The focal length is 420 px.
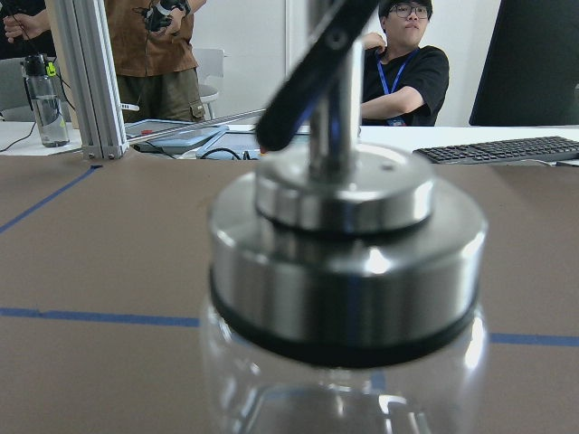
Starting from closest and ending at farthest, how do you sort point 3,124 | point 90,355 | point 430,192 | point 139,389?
point 430,192 → point 139,389 → point 90,355 → point 3,124

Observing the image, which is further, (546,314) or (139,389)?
(546,314)

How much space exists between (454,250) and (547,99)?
0.628 metres

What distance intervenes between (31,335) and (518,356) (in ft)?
1.143

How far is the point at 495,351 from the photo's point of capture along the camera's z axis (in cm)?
29.2

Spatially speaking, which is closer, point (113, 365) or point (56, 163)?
point (113, 365)

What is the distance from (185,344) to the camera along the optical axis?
299 mm

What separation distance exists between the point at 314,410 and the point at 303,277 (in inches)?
3.59

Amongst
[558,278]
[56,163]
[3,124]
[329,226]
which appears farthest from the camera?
[3,124]

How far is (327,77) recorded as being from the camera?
0.167m

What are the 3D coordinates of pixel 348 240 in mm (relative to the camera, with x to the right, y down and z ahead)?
(28, 12, 198)

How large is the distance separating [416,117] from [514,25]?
805 mm

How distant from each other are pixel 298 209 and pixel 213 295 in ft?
0.261

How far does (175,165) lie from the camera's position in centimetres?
65.9

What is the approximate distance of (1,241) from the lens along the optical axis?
0.437 metres

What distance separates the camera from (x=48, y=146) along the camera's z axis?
1.141 meters

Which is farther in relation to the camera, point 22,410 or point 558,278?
point 558,278

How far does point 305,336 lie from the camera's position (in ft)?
0.637

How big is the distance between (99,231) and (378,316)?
0.365 meters

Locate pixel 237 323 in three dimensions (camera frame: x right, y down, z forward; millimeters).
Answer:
(-27, 56, 217)

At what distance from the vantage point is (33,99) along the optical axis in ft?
3.572

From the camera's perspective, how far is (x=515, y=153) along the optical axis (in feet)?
3.240

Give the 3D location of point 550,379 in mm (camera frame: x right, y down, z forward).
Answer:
(168, 106, 269)
